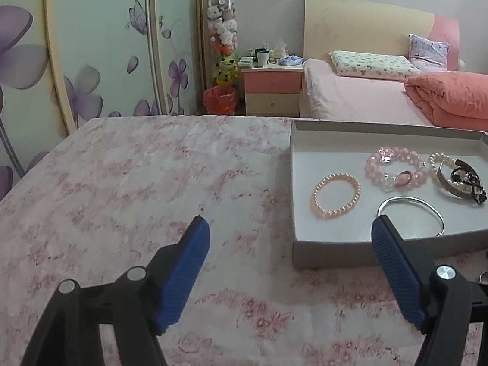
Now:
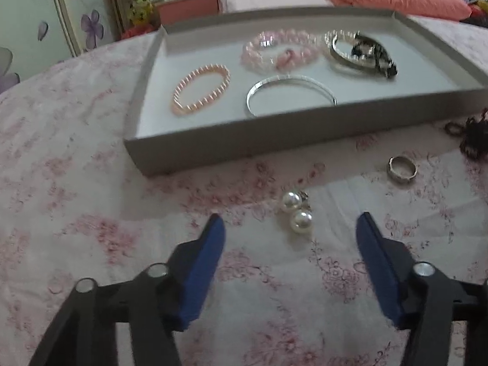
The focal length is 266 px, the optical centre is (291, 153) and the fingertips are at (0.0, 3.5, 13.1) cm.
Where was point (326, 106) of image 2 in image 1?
[442, 234]
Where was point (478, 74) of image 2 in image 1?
out of view
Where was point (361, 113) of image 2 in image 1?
[468, 239]
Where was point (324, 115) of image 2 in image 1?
[440, 242]
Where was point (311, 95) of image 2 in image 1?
[425, 216]
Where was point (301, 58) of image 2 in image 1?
[415, 180]
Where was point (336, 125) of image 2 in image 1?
[446, 248]
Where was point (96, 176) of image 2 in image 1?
[240, 256]
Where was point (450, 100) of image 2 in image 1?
out of view
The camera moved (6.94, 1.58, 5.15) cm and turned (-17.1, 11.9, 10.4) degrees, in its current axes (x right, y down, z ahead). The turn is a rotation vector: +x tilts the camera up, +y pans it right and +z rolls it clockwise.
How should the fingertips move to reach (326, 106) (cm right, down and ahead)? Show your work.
In image 1: (442, 234)
Lens distortion: too large to triangulate
Depth: about 15.8 cm
Right of the camera: about 2.2 cm
Down from the camera: about -2.9 cm
Offset = (right, down, depth) - fingertips = (2.2, -2.9, 15.8) - (0.0, 3.5, 13.1) = (2.2, -6.4, 2.7) cm
Is that point where the fingertips would close? no
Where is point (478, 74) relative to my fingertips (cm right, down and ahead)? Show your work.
In image 1: out of view, so can't triangulate
Depth: about 22.2 cm
Right of the camera: about 20.0 cm
Down from the camera: about -8.5 cm
Offset = (right, down, depth) - fingertips = (20.0, -8.5, 22.2) - (0.0, 3.5, 13.1) = (20.0, -12.0, 9.1) cm
Is that point where the fingertips would close? no
